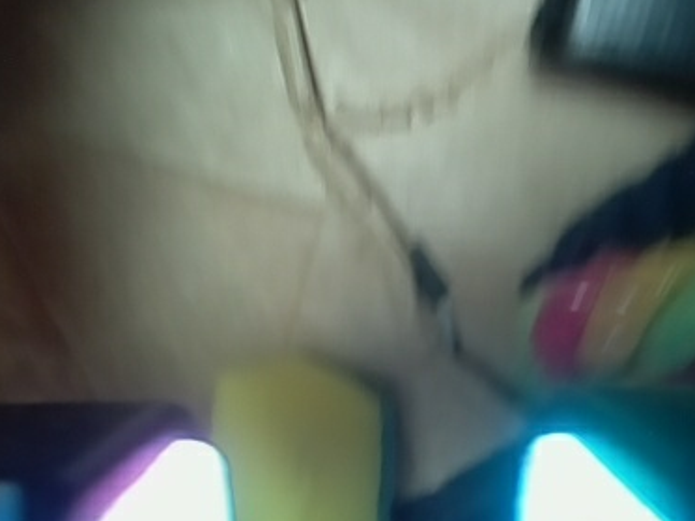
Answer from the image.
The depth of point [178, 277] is 15.1 cm.
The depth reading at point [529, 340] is 13.1 cm.
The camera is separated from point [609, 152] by 12.1 cm.
